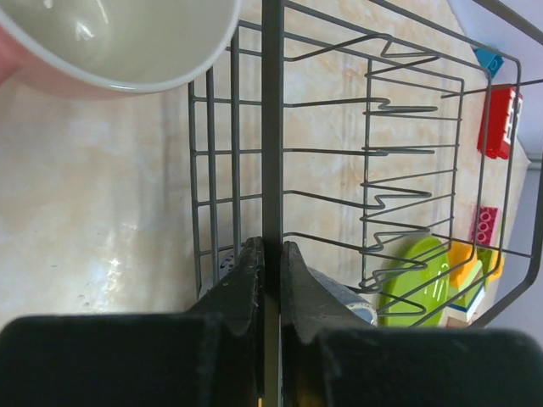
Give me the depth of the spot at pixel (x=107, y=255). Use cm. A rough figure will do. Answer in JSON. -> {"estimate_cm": 21}
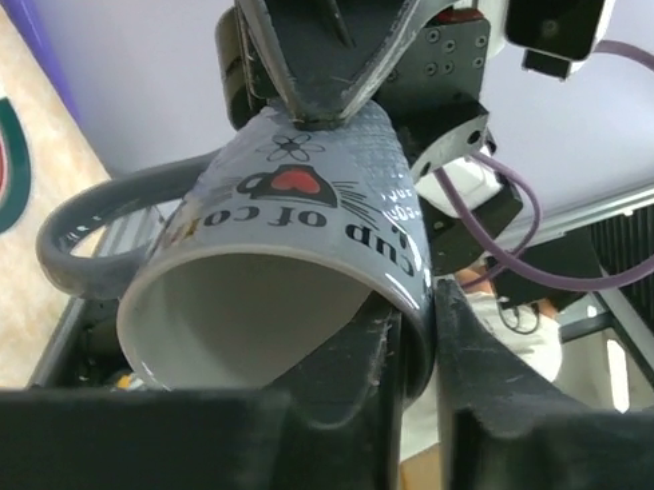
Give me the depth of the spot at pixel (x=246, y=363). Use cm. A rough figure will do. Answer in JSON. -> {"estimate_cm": 15}
